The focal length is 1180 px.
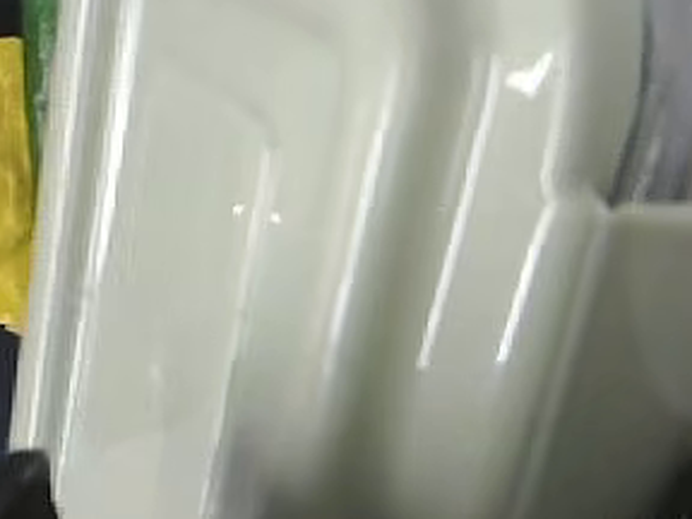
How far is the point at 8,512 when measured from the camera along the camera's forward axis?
10.4 cm

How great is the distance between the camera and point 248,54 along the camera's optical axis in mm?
117

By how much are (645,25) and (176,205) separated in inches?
2.38

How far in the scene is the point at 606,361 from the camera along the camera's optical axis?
0.09 metres

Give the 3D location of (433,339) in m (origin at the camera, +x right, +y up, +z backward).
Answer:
(0.007, -0.007, -0.096)

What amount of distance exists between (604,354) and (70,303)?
8.6 cm

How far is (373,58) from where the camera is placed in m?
0.10

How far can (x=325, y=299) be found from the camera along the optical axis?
0.348ft

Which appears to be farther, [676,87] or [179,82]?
[179,82]

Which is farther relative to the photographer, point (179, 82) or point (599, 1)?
point (179, 82)

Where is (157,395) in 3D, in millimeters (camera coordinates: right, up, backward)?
(-22, -16, -137)

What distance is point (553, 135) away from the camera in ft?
0.28

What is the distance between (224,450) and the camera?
0.12 metres

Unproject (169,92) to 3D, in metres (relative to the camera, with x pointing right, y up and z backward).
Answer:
(-0.020, 0.019, -0.132)

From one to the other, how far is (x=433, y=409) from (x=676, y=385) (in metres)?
0.02

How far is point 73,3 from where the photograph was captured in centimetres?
15.0

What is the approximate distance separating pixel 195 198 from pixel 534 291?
49mm

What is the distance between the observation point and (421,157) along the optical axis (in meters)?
0.09
